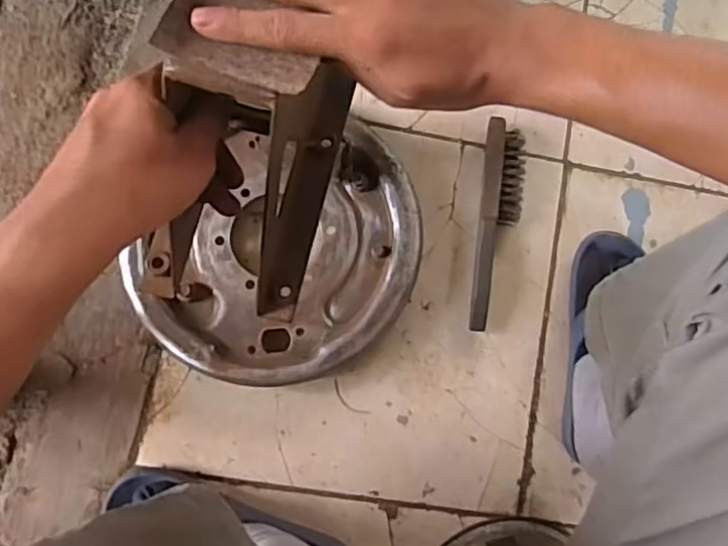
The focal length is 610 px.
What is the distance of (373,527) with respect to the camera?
66.6 cm

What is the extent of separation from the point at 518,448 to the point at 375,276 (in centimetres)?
24.7

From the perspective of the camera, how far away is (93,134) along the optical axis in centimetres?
30.7

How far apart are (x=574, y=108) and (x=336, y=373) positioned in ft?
1.49

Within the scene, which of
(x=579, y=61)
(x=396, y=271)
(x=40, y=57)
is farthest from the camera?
(x=40, y=57)

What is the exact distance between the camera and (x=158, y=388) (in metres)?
0.69

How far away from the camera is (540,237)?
0.69 meters

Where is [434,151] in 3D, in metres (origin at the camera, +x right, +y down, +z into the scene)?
(0.084, -0.142, 0.699)

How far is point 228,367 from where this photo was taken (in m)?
0.64

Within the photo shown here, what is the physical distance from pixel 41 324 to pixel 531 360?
0.52m

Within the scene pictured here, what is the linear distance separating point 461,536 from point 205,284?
0.38 metres

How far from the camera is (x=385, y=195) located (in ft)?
2.17

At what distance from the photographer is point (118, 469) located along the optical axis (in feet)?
2.23

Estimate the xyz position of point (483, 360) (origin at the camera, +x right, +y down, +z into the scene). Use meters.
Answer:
(0.135, 0.097, 0.675)

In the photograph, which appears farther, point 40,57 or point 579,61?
point 40,57

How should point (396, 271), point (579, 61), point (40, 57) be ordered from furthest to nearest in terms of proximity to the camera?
1. point (40, 57)
2. point (396, 271)
3. point (579, 61)

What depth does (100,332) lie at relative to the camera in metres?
0.70

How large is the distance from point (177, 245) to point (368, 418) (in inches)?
13.73

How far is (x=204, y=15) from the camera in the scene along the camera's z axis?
296 millimetres

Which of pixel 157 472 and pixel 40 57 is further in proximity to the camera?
pixel 40 57

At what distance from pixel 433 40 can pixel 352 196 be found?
0.40 metres

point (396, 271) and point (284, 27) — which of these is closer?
point (284, 27)

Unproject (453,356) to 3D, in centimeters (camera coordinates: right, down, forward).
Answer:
(10.2, 9.1, 67.7)
